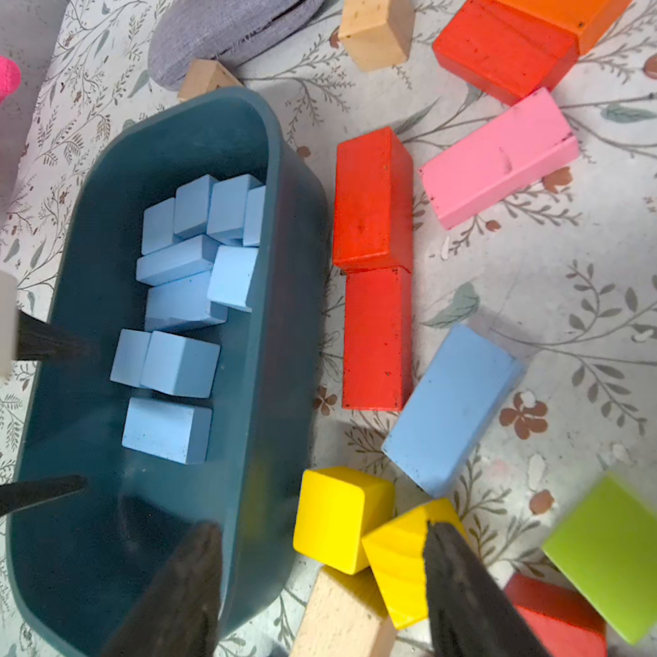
[request] State the position of the pink bar relative to the fingertips of the gripper as x, y, z values in cm, with the camera axes being x right, y down, z forward.
[reply] (7.4, -10.9, 9.1)
